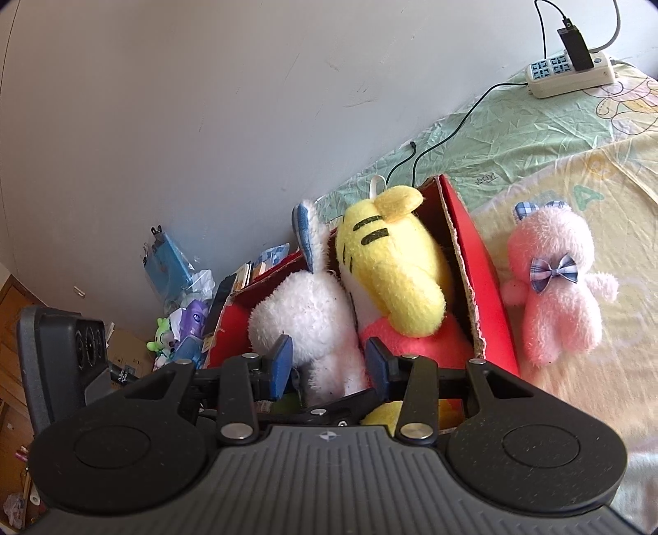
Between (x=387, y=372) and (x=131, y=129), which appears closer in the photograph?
(x=387, y=372)

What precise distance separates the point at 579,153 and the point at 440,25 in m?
0.357

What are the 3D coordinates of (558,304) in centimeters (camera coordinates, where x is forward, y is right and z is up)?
(17.5, 16.6, -2.8)

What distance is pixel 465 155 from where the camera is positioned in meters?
0.426

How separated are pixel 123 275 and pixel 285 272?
3.740 feet

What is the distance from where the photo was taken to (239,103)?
57.3 centimetres

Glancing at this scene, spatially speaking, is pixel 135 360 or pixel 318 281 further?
pixel 135 360

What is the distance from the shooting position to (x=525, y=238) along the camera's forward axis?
0.199m

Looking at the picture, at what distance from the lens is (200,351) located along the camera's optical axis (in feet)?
2.283

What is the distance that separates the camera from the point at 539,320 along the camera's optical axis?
0.185 m

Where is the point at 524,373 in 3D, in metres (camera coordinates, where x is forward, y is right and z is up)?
(0.199, 0.158, -0.087)

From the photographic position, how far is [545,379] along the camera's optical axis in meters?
0.183

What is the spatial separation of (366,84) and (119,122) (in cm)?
62.6

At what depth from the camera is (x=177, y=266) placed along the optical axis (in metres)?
0.864

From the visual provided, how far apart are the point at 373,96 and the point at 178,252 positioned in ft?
2.286

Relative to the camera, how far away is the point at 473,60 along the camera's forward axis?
0.443 metres

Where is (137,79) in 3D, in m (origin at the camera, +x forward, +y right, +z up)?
(0.515, -0.448, 0.437)

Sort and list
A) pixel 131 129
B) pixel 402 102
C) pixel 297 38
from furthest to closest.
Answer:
pixel 131 129
pixel 402 102
pixel 297 38

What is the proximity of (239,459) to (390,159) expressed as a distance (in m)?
0.621

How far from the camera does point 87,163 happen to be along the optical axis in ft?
2.284

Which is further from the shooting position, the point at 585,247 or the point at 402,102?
the point at 402,102

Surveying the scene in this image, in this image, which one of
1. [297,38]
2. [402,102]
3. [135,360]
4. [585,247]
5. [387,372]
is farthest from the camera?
[135,360]
